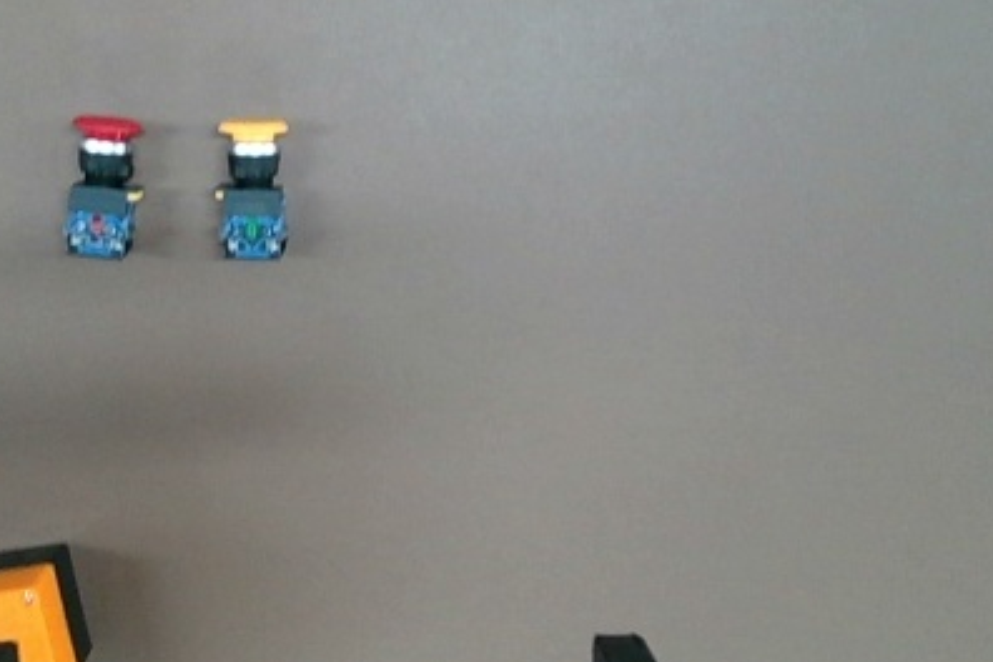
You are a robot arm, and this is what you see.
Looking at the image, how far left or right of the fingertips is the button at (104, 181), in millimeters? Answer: left by 137
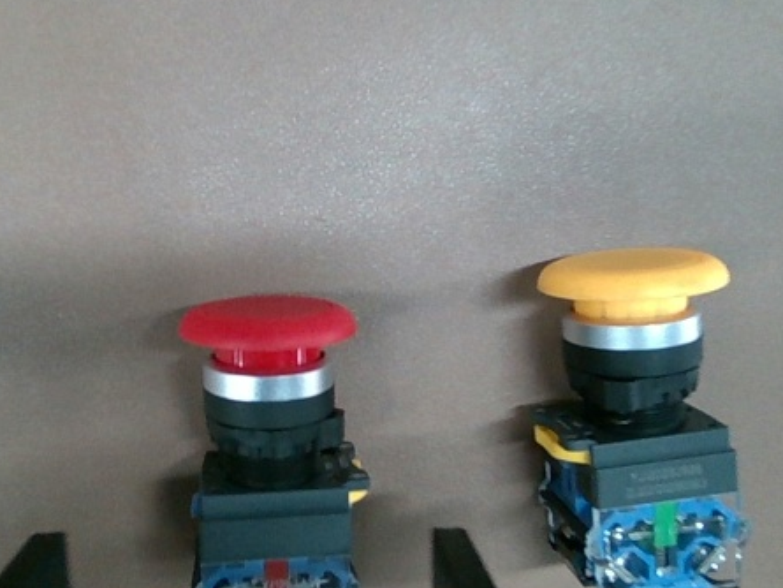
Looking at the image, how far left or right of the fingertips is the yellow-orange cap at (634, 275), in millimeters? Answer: right by 84
